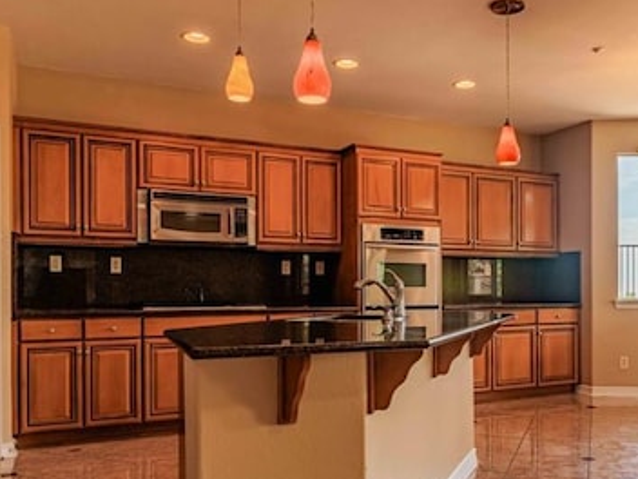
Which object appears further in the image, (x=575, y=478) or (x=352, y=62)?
(x=352, y=62)

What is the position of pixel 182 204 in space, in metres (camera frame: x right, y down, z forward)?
(-1.02, -0.26, 5.08)

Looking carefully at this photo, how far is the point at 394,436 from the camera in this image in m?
2.30

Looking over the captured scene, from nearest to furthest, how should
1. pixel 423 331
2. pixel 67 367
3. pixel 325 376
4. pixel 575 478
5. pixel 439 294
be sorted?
1. pixel 325 376
2. pixel 423 331
3. pixel 575 478
4. pixel 67 367
5. pixel 439 294

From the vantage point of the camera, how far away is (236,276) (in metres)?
5.53

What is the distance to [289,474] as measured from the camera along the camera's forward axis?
1885mm

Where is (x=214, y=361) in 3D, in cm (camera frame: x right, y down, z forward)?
(-29, 34, 182)

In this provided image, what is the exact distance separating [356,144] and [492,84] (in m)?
1.26

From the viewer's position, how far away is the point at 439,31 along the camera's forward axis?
4.11 m

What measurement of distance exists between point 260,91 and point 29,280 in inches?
90.0

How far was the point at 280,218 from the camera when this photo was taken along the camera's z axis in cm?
539

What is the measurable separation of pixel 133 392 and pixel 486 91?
11.8 feet

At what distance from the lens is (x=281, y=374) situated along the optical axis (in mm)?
1864

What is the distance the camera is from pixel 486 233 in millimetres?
6082

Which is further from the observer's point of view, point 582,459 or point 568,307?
point 568,307

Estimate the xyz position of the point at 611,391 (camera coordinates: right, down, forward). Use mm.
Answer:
(2779, 1431, 5766)

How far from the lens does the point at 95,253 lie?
5.13 m

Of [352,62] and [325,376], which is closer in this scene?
[325,376]

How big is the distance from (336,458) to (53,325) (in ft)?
10.1

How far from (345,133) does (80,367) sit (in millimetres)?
2993

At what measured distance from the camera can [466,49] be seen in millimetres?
4403

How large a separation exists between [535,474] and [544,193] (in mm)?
3605

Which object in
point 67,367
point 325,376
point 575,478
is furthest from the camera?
point 67,367
